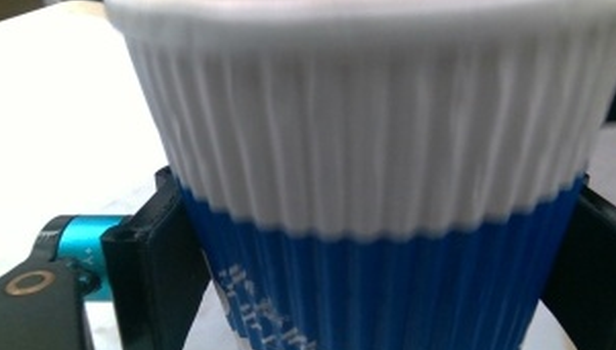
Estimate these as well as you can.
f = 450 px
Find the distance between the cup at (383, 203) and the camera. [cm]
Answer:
5.6
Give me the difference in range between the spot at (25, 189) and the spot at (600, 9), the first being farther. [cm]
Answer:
21.7
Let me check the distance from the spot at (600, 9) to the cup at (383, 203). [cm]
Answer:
3.2
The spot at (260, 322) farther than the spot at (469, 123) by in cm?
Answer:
2.6
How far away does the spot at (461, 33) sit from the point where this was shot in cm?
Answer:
4.4
